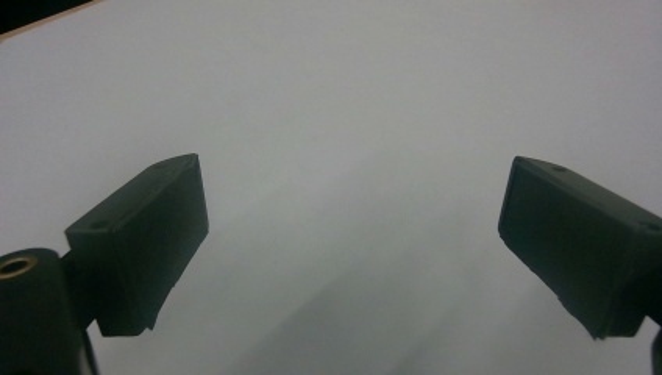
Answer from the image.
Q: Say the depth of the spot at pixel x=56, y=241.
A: About 15.6 centimeters
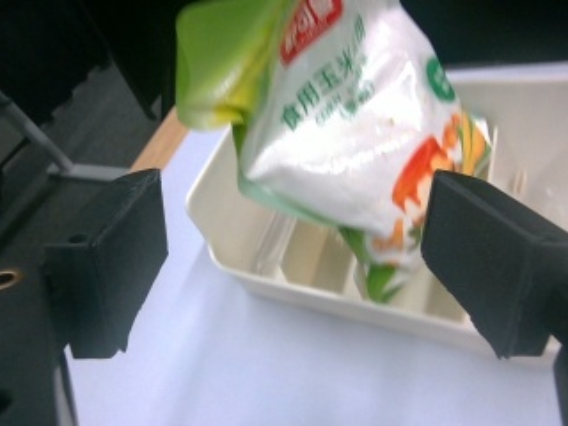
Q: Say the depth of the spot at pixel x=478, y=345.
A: About 21.3 centimeters
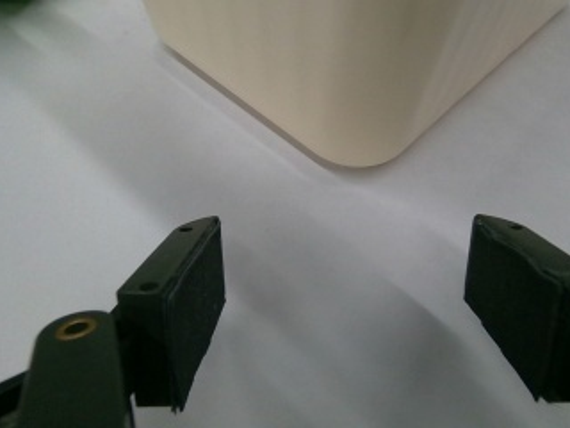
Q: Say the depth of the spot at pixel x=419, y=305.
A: About 12.2 centimeters
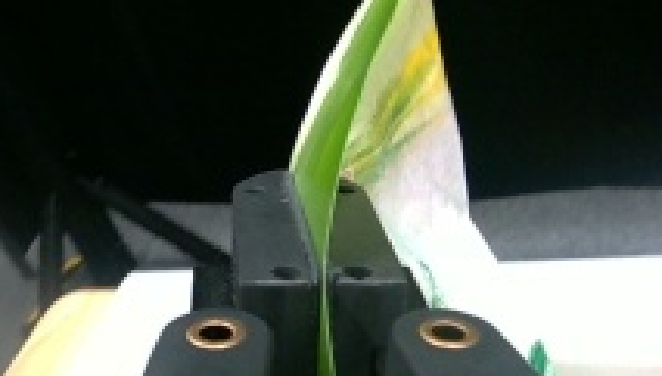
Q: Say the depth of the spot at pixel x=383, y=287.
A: About 8.9 centimeters
